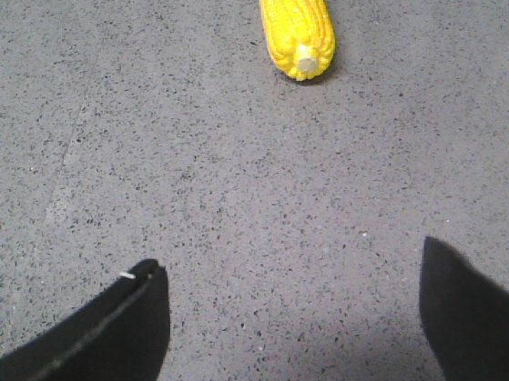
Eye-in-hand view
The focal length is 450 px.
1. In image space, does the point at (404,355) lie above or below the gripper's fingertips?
The point at (404,355) appears below the gripper's fingertips in the shot.
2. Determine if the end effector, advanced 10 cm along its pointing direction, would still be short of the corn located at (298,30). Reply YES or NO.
YES
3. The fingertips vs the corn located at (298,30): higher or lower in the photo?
In the photo, the fingertips appear lower than the corn located at (298,30).
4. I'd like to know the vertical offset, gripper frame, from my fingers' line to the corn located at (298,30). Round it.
I'd say 5 cm up.
